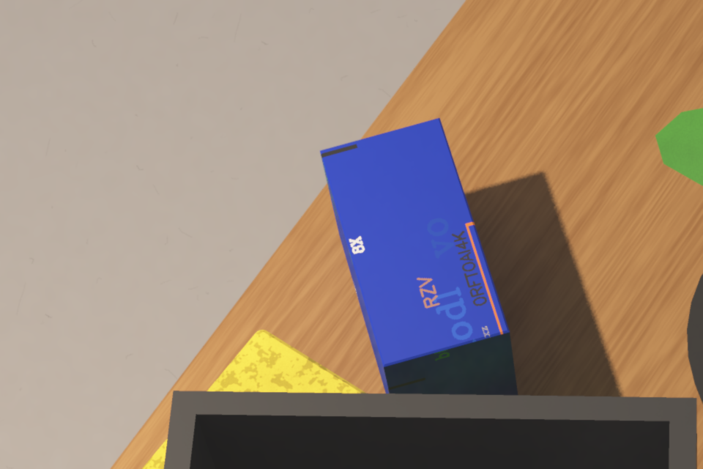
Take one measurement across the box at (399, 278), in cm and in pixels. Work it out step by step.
Physical span ≈ 6.1 cm
Endpoints: (355, 291), (483, 254)
Apparent span = √((483 − 355)² + (291 − 254)²) = 133 px
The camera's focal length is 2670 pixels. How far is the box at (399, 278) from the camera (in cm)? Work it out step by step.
Depth = focal length × physical span ÷ apparent span = 2670 × 6.1 ÷ 133 = 122.5 cm
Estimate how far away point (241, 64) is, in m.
2.455
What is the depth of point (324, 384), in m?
1.239
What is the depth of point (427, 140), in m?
1.241
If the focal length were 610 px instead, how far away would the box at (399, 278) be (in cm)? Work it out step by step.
Depth = focal length × physical span ÷ apparent span = 610 × 6.1 ÷ 133 = 28.0 cm
